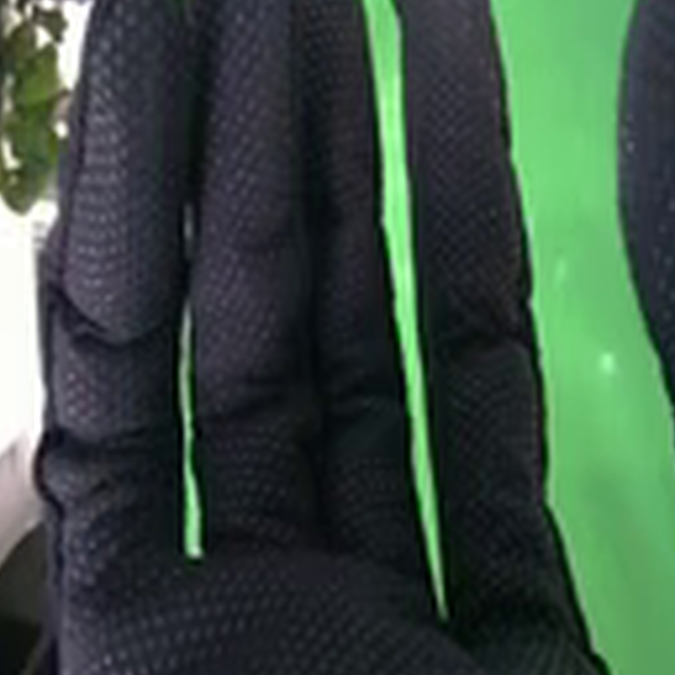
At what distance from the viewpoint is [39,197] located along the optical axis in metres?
2.906

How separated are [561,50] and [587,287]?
0.946ft

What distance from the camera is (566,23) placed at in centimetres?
113.9

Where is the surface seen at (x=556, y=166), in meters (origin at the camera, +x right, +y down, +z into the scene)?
(0.443, -0.196, 1.200)

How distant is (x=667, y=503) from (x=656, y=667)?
0.230 meters

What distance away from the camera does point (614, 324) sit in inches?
49.74

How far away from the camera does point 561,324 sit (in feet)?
4.170

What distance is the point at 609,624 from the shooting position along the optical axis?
4.616 feet

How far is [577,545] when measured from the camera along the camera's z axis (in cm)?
137.6

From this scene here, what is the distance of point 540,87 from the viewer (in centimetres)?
116.8

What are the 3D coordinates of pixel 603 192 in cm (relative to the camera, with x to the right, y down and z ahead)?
(54.1, -16.7, 120.6)

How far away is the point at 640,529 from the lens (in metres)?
1.349

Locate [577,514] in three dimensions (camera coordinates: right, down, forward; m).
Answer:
(0.535, 0.219, 1.360)

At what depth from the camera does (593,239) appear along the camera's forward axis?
122.8cm
